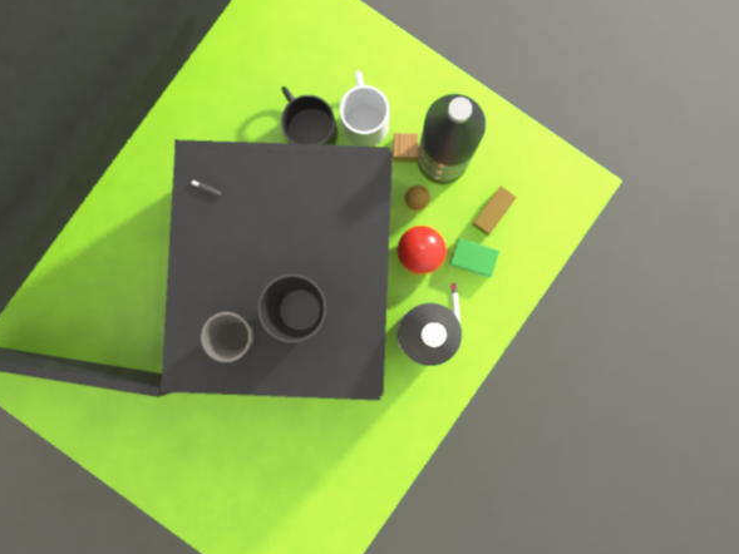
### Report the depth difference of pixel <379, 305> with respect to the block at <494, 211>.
-0.19 m.

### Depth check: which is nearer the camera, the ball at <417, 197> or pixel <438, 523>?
The ball at <417, 197>.

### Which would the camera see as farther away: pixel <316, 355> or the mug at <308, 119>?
The mug at <308, 119>.

